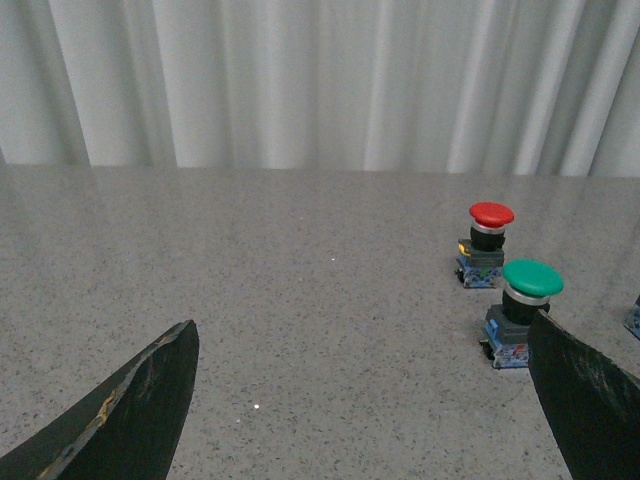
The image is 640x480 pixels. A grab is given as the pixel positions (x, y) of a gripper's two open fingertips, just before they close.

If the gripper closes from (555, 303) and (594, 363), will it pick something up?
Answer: No

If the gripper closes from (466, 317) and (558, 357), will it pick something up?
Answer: No

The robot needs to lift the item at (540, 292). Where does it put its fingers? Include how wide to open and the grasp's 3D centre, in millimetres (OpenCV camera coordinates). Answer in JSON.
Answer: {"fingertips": [[479, 295], [569, 324]], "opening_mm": 60, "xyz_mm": [143, 44, 280]}

